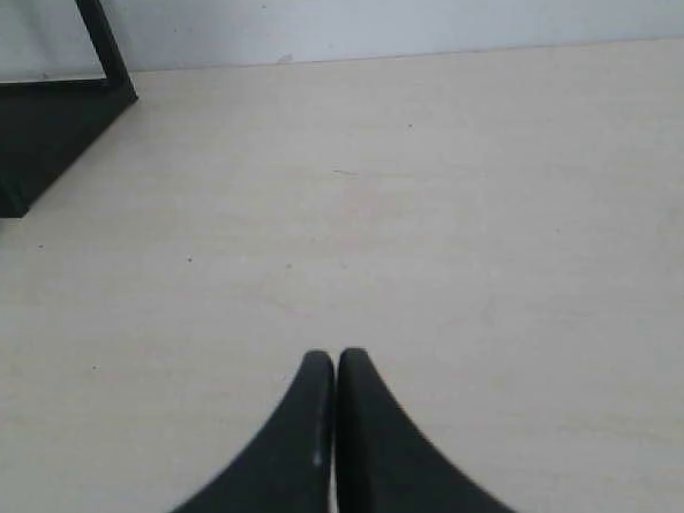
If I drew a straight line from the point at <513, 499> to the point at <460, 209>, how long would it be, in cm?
21.6 cm
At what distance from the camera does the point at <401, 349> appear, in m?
0.327 m
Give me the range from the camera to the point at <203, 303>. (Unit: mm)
378 mm
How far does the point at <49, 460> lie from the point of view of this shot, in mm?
305 mm
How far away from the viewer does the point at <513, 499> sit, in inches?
10.1 in
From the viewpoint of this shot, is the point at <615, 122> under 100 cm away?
yes
